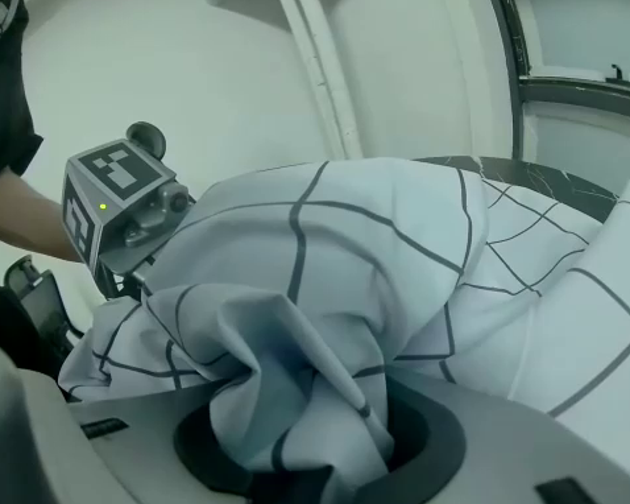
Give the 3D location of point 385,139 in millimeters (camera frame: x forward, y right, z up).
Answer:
(957, 371, 609)

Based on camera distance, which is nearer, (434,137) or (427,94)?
(427,94)

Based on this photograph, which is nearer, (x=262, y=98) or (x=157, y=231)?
(x=157, y=231)

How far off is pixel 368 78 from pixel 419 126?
376 mm

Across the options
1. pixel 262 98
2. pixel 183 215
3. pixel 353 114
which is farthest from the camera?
pixel 262 98

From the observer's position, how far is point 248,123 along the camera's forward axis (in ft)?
3.517

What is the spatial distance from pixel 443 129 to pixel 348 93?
489mm

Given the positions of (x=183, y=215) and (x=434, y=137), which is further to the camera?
(x=434, y=137)

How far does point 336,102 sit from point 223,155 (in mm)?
708

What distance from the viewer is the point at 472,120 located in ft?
1.746

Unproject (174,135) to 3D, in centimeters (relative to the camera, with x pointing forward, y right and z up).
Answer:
(93.0, -80.7, 67.4)

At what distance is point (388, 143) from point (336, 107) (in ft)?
1.068

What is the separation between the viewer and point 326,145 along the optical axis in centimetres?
130.6

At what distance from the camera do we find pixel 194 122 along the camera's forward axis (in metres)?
0.950

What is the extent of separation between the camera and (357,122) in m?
0.965

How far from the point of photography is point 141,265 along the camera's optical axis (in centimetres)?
12.7

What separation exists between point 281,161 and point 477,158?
3.688 feet

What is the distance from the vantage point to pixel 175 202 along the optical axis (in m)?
0.158

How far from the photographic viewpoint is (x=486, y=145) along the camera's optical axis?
53.5 cm

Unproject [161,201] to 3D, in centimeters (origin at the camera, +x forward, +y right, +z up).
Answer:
(15.0, -13.5, 4.6)

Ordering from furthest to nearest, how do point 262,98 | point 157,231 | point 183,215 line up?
1. point 262,98
2. point 183,215
3. point 157,231

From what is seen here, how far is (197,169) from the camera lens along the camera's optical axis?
3.452ft

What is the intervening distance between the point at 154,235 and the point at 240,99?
1.282 meters
